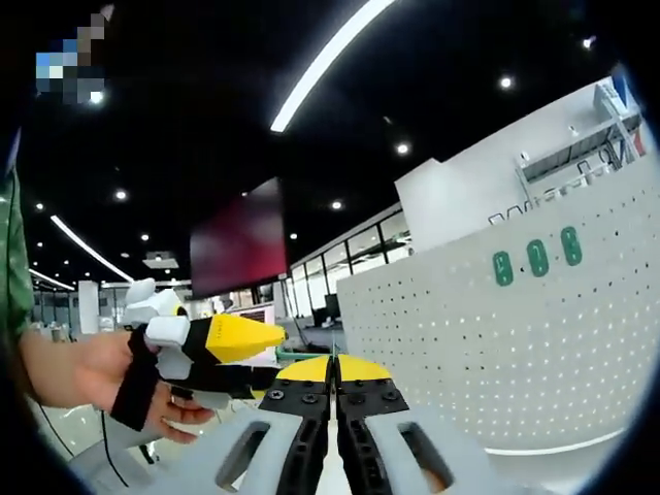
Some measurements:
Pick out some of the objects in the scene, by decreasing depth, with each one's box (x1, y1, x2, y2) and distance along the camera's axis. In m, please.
computer monitor: [325, 294, 340, 320], 2.933 m
computer monitor: [312, 308, 328, 327], 2.926 m
large red screen: [191, 178, 288, 298], 0.737 m

